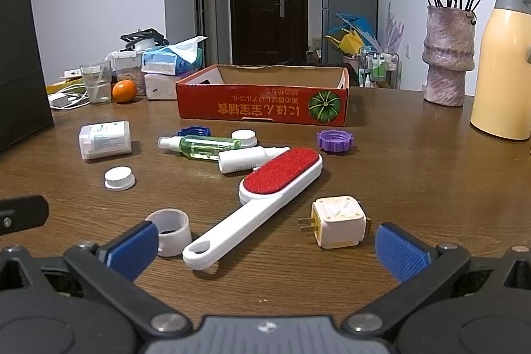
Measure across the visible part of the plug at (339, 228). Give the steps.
Actual span: about 5.0 cm
Edge pixels: (336, 196), (341, 248)
Span in pixels = sqrt((341 - 336)^2 + (248 - 196)^2) = 52 px
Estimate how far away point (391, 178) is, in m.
0.414
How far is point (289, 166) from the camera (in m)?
0.389
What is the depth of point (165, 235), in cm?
27.7
